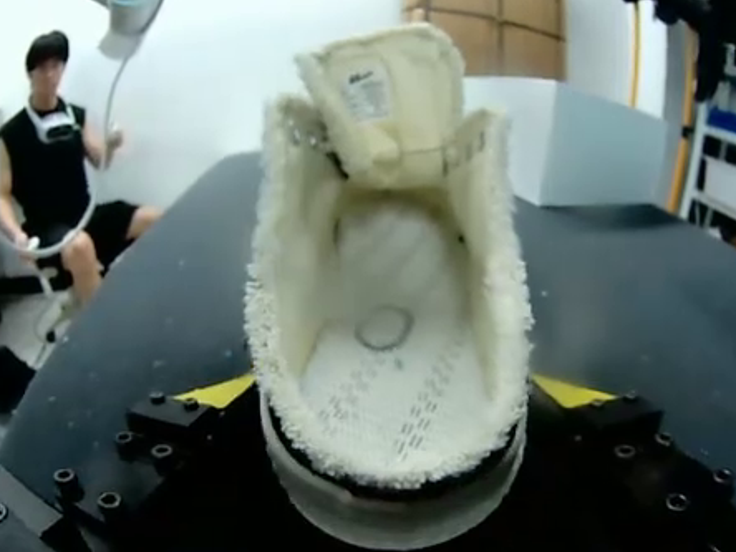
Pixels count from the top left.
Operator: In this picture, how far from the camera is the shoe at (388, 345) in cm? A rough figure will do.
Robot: 13 cm.
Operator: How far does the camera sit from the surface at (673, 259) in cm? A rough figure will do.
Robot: 24 cm.
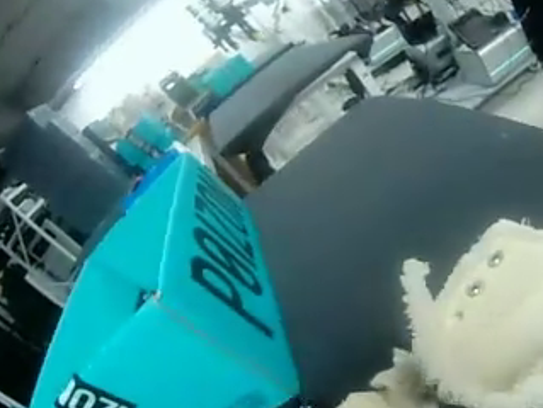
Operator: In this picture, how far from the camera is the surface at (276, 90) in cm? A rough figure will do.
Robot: 130 cm.
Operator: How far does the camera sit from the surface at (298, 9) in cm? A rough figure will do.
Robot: 313 cm.
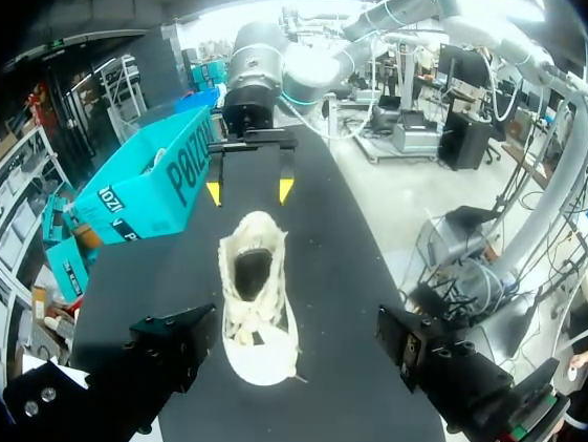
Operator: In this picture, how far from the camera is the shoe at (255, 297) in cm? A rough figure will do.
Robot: 25 cm.
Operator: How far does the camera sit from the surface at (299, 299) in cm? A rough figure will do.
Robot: 32 cm.
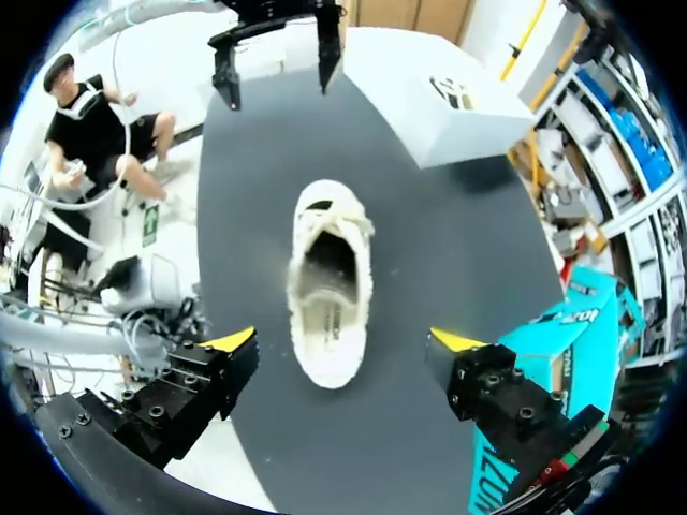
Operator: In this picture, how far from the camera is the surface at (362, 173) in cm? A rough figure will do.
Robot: 36 cm.
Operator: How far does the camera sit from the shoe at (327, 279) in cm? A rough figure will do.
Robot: 23 cm.
